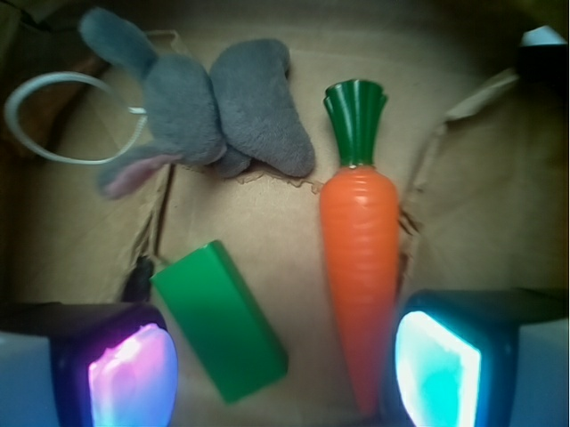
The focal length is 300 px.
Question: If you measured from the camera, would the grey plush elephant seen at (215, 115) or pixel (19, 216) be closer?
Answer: Going with the grey plush elephant seen at (215, 115).

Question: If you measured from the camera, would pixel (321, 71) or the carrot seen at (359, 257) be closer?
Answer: Going with the carrot seen at (359, 257).

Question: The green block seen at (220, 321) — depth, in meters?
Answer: It's about 0.115 meters away.

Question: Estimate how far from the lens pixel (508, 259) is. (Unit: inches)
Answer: Pixel (508, 259) sits about 4.7 inches away.

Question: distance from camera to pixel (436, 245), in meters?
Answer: Roughly 0.123 meters.

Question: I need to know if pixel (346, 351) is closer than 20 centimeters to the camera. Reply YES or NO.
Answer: YES

